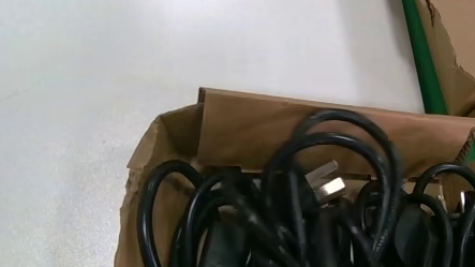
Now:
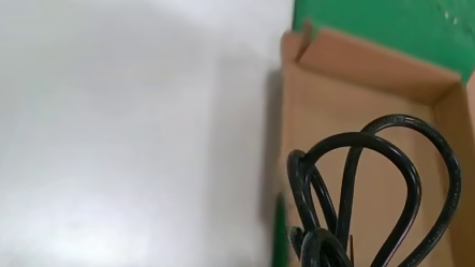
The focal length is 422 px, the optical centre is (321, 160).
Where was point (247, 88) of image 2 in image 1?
out of view
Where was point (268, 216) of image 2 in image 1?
[405, 52]
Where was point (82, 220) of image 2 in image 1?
[245, 59]
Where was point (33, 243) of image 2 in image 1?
[211, 80]
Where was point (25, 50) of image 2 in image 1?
out of view
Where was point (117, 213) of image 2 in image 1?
[273, 53]
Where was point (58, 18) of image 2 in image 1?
out of view
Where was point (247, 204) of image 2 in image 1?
[383, 40]
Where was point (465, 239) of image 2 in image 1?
out of view
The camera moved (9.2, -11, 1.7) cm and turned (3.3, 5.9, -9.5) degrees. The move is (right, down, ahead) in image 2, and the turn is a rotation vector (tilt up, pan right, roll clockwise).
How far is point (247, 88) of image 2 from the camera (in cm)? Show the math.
In image 1: out of view, so can't triangulate
Estimated depth ≈ 39.3 cm
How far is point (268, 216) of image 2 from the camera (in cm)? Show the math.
In image 1: (405, 52)
Lens distortion: small
With the camera's turn undone = (405, 52) rotated by (-3.3, -5.9, 9.5) degrees = (374, 90)
Parallax in y = 90 − 216 = -126 px
Pixels from centre = 90 − 160 = -70 px
Depth = (focal length × move down − pixels from centre × move ahead) ÷ parallax = (422 × (-11) − (-70) × 1.7) ÷ (-126) = (-4642 − (-119)) ÷ (-126) = -4523 ÷ (-126) = 35.9 cm
